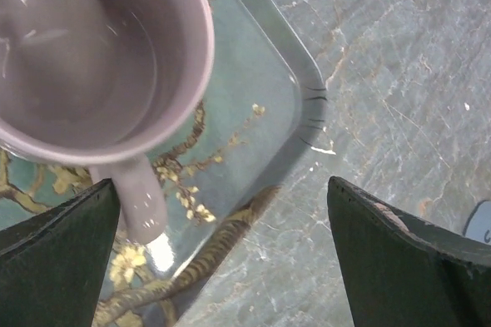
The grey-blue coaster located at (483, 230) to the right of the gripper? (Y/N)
Y.
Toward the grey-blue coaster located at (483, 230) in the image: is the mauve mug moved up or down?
Down.
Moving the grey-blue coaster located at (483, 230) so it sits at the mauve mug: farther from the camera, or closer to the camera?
Closer.
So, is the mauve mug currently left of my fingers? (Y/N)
Y.
